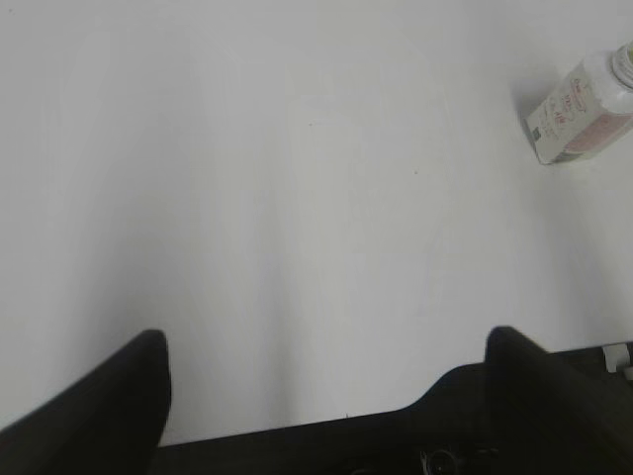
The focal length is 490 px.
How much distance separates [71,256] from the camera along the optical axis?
0.387m

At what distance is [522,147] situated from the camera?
465 millimetres

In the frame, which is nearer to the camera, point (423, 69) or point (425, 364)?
point (425, 364)

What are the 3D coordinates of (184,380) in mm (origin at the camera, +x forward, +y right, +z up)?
(359, -97, -117)

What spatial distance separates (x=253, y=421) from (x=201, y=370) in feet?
0.174

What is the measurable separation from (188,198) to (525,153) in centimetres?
31.3

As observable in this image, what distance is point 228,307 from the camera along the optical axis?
1.255ft

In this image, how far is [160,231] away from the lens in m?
0.402

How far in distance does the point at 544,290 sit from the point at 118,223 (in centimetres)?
35.9

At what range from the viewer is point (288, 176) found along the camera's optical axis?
1.416 feet

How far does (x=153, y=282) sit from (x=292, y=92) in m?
0.217

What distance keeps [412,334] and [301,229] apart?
0.411 feet

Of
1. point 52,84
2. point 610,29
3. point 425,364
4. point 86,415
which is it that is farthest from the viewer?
point 610,29

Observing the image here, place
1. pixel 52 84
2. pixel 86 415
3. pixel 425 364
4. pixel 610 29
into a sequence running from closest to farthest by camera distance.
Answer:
pixel 86 415, pixel 425 364, pixel 52 84, pixel 610 29

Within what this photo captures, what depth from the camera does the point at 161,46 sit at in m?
0.473

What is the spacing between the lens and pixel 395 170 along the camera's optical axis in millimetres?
444

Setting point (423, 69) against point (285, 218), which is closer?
point (285, 218)

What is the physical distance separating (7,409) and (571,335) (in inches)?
16.83

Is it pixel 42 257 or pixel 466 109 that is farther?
pixel 466 109

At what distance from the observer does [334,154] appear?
1.458 ft

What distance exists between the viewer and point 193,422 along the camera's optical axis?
0.349 m

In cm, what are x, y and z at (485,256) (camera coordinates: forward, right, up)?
(41.9, 14.5, -3.0)

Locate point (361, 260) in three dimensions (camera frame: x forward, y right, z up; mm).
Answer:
(407, 38, -33)
